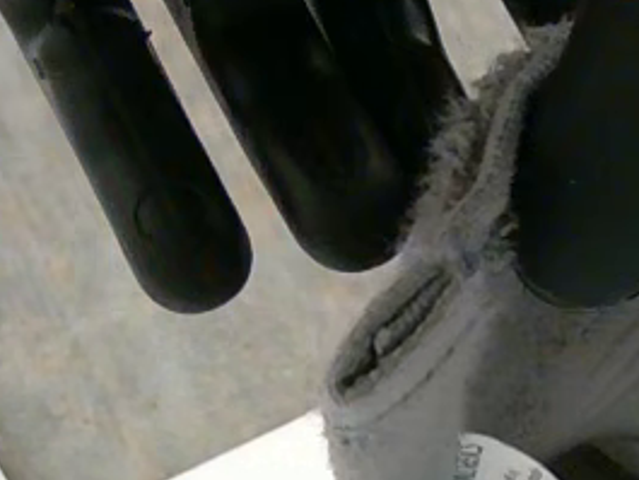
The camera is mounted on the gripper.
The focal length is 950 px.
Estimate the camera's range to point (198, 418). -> The depth is 720 millimeters.
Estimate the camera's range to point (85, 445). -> The depth is 722 millimeters.
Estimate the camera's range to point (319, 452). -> The depth is 614 millimeters.
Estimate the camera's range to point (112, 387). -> The depth is 718 millimeters.
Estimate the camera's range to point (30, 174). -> The depth is 703 millimeters.
